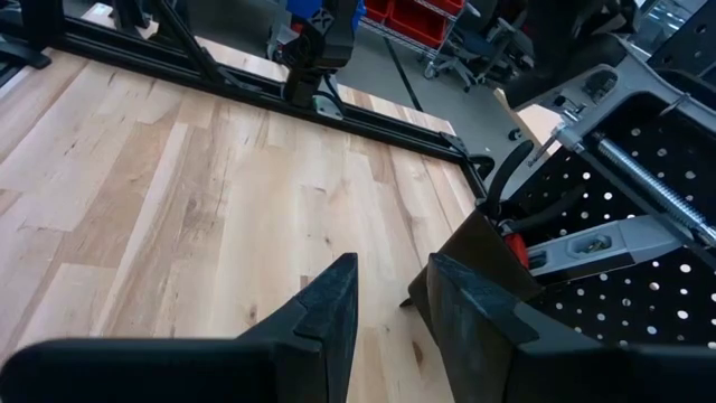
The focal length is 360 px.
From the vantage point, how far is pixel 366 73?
293.7 cm

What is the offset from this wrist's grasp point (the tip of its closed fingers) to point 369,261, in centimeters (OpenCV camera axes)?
(0.3, 5.8, 36.9)

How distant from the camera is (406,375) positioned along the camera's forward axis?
0.385 meters

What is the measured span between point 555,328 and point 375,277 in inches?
16.06

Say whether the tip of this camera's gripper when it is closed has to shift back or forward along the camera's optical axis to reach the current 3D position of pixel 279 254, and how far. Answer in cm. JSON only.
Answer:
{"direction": "forward", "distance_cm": 31.8}

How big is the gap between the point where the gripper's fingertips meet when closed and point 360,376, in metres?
0.299

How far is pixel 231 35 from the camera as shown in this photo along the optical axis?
2400 millimetres

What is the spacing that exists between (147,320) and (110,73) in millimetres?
401

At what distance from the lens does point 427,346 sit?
0.422 metres

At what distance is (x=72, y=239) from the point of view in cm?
34.0

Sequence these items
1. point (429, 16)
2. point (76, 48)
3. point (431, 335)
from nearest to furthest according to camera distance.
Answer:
point (431, 335), point (76, 48), point (429, 16)

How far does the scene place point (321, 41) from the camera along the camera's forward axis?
0.538 m

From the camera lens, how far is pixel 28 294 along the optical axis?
295 mm

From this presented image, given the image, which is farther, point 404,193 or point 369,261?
point 404,193

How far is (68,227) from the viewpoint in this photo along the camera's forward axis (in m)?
0.347

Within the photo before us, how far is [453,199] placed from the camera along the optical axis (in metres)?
0.673

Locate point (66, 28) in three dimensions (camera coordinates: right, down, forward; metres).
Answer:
(-0.429, -0.256, 0.523)

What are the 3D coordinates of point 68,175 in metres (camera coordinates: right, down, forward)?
(-0.313, -0.031, 0.385)

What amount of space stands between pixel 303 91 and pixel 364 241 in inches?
11.33

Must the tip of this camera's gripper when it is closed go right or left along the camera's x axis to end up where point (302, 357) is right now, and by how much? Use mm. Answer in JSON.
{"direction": "left", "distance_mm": 18}

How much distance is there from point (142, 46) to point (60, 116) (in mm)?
198

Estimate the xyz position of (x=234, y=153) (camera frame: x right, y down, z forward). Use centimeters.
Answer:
(-17.9, -7.1, 51.4)

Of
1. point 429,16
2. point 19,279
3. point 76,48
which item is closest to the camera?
point 19,279

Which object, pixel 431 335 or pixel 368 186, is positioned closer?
pixel 431 335

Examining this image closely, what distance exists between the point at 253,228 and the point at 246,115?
23.8cm

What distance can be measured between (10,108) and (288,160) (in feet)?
1.076

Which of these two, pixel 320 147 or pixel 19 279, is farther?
pixel 320 147
